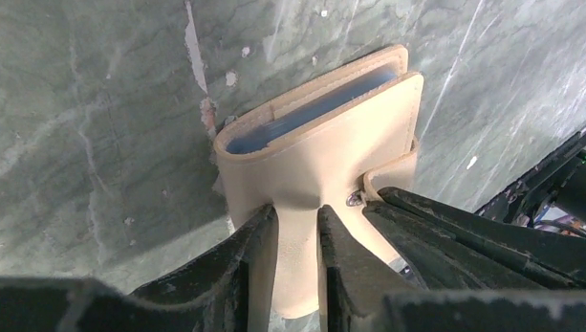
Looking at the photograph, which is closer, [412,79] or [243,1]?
[243,1]

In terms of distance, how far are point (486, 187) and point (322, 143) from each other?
0.23 metres

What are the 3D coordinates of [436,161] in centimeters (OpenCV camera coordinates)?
(8.3, -0.3, 23.4)

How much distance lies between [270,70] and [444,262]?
8.3 centimetres

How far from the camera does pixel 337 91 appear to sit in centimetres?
14.6

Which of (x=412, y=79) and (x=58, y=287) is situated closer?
(x=58, y=287)

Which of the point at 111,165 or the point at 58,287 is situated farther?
the point at 111,165

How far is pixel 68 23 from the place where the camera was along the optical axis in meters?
0.09

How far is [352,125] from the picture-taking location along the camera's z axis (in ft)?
0.47

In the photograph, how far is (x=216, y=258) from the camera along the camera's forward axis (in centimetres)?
9.4

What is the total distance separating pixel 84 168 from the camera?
10.8 cm

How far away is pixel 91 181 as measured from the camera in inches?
4.36

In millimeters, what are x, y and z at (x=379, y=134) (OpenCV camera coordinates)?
(32, -12, 153)

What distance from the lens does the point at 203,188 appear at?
13.7 centimetres

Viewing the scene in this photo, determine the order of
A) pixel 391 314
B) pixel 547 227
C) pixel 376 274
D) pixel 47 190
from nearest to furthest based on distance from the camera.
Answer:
1. pixel 391 314
2. pixel 376 274
3. pixel 47 190
4. pixel 547 227

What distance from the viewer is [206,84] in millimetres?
116

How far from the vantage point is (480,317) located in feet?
0.11

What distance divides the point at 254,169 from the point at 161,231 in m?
0.04

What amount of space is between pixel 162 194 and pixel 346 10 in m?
0.08

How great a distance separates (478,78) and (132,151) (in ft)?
0.58

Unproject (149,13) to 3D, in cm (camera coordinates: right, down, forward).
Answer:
(-3.3, -3.5, 9.7)

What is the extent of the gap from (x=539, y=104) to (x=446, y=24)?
6.71 inches

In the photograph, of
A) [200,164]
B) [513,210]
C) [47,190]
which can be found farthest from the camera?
[513,210]
